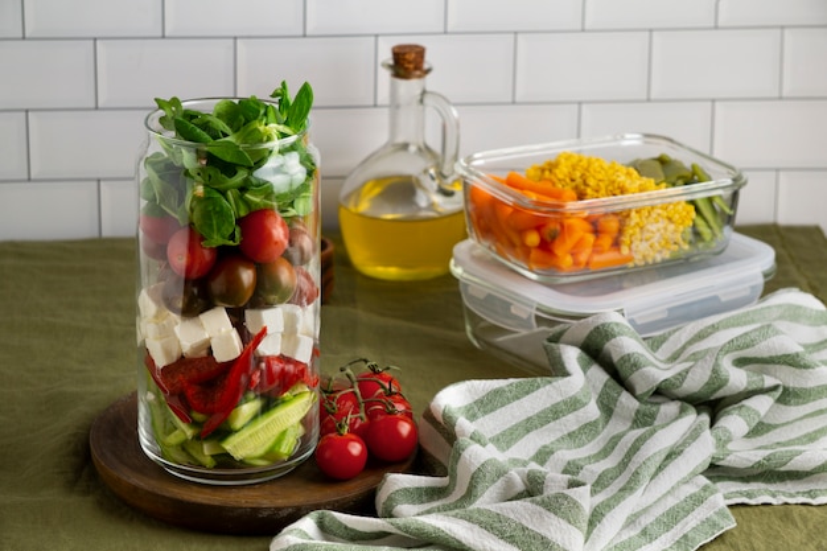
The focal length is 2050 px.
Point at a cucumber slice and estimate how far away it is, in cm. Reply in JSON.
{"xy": [267, 427], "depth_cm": 109.7}
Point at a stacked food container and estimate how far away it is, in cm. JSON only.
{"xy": [599, 239], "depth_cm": 128.6}
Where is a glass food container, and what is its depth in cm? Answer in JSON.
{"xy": [227, 286], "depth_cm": 106.6}
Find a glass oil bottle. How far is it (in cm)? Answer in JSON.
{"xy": [407, 185], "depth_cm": 141.2}
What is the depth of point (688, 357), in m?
1.24
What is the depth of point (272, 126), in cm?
107.6
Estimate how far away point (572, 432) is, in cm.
117.5
